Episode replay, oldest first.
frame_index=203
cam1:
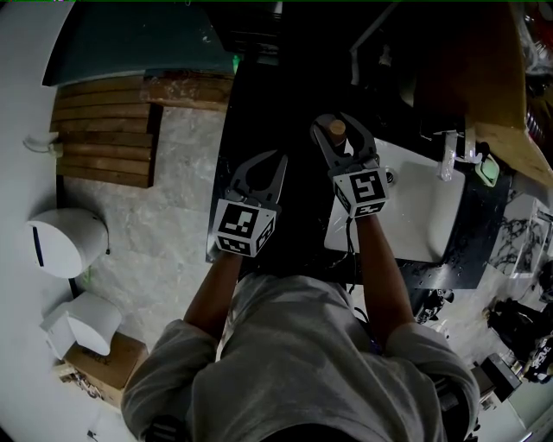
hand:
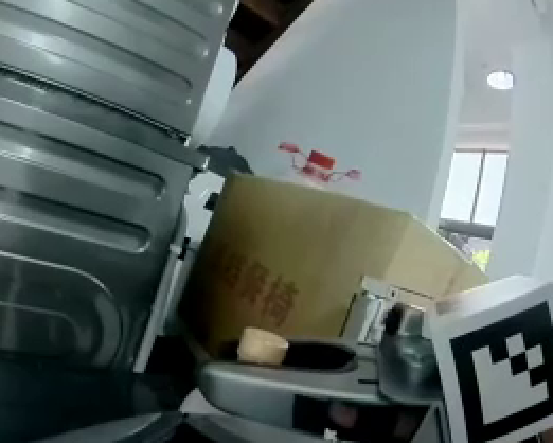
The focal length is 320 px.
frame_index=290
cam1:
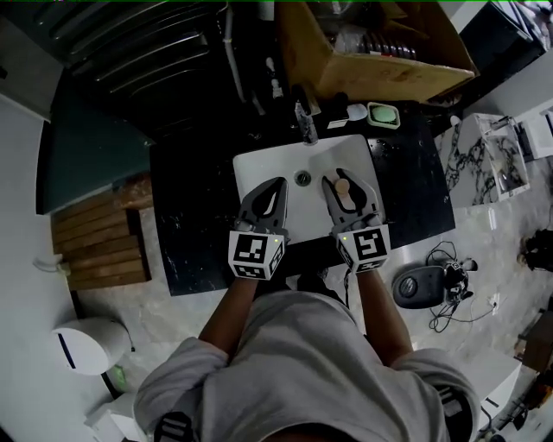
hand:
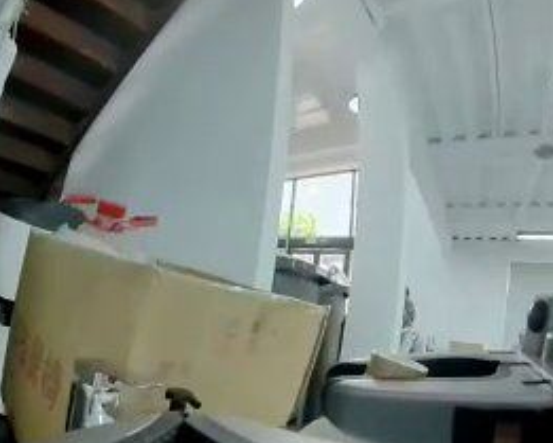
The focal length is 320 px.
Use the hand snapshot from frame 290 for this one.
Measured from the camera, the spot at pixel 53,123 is 1561 millimeters away.
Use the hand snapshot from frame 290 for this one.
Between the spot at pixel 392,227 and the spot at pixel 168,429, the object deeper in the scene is the spot at pixel 392,227.
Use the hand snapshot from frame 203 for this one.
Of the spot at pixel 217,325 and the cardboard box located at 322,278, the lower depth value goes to the cardboard box located at 322,278.
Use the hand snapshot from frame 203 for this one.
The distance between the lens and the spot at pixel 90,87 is 422 millimeters.
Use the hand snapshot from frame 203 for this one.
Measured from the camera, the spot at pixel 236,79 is 1916 millimeters away.
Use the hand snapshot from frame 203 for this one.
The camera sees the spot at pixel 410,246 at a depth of 528 millimeters.
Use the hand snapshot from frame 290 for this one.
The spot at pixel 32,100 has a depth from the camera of 1431 millimeters.
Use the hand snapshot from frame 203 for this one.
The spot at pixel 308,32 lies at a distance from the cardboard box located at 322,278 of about 1687 millimeters.
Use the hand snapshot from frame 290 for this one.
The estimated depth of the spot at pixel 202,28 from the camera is 1477 millimeters.
